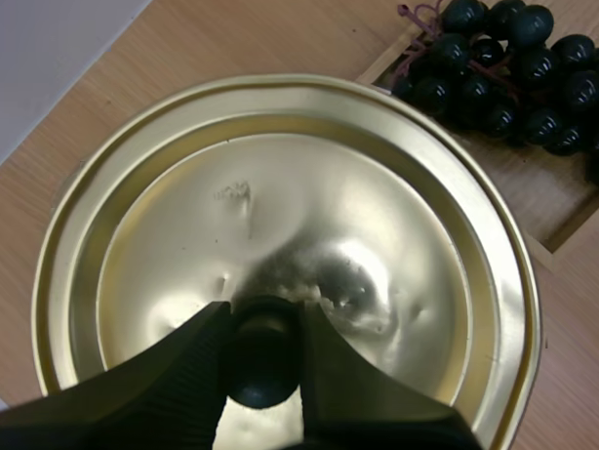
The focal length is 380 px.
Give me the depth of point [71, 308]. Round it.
approx. 14 cm

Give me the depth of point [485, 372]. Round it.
approx. 14 cm

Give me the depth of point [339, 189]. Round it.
approx. 14 cm

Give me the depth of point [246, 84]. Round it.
approx. 14 cm

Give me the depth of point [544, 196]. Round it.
approx. 24 cm

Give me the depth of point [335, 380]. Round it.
approx. 7 cm

